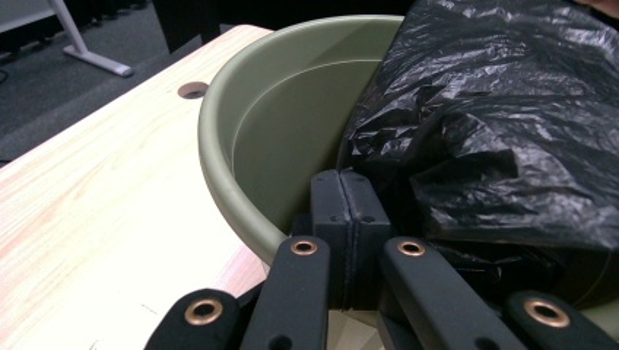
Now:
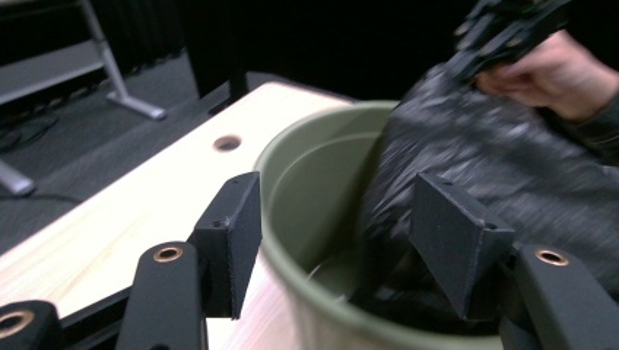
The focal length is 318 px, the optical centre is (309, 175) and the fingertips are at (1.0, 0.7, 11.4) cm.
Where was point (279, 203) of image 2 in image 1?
[246, 140]
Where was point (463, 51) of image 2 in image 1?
out of view
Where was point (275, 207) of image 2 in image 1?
[240, 145]
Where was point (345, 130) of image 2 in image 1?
[336, 52]
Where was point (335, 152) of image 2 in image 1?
[322, 81]
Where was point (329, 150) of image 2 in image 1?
[315, 78]
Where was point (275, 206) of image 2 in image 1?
[242, 146]
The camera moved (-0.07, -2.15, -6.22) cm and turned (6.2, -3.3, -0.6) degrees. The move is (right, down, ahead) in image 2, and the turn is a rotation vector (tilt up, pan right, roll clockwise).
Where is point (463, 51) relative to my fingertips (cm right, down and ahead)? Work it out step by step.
In image 1: out of view, so can't triangulate
Estimated depth ≈ 28.8 cm
Right of the camera ≈ 14.1 cm
Down from the camera ≈ -11.3 cm
Offset = (right, down, depth) − fingertips = (14.1, -11.3, 28.8) − (1.0, 0.7, 11.4) = (13.1, -12.0, 17.4) cm
Between the fingers? no
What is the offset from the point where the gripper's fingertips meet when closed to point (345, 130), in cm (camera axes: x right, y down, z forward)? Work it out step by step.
In image 1: (336, 52)
Lens distortion: small
Corrected for the turn = (336, 52) rotated by (-6.2, 3.3, 0.6) degrees = (354, 90)
Disparity in y = 90 − 130 = -40 px
Pixels from centre = 90 − 175 = -85 px
Depth = (focal length × move down − pixels from centre × move ahead) / disparity = (318 × (-2.15) − (-85) × (-6.22)) / (-40) = (-683.7 − 528.7) / (-40) = -1212.4 / (-40) = 30.3 cm
Right of the camera = (x − centre x) × depth / focal length = (345 − 309) × 30.3 / 318 = 3.4 cm
Down from the camera = (y − centre y) × depth / focal length = (130 − 175) × 30.3 / 318 = -4.3 cm
Offset = (right, down, depth) − fingertips = (3.4, -4.3, 30.3) − (1.0, 0.7, 11.4) = (2.4, -5.0, 18.9) cm
Between the fingers? no
